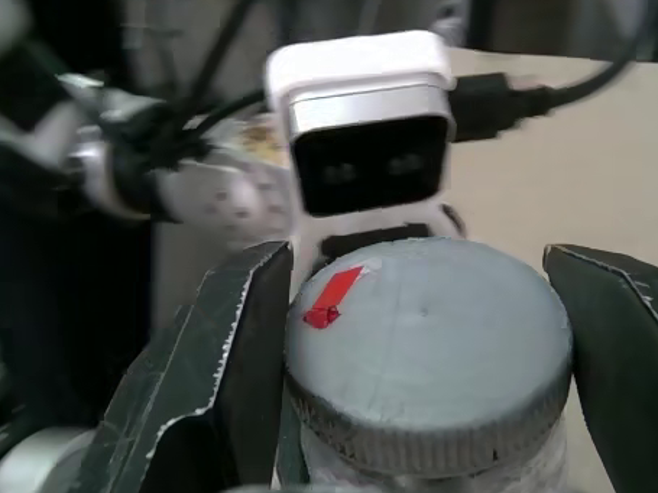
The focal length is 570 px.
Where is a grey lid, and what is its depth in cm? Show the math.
Location: (437, 375)
Edge pixels: (287, 357), (570, 357)
Size in the image = 570 − 287 = 283 px
Real size ≈ 4.2 cm
Distance = focal length × real size ÷ size in the image = 570 × 4.2 ÷ 283 = 8.5 cm
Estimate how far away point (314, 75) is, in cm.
14.1
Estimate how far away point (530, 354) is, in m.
0.081
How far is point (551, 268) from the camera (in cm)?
10.5
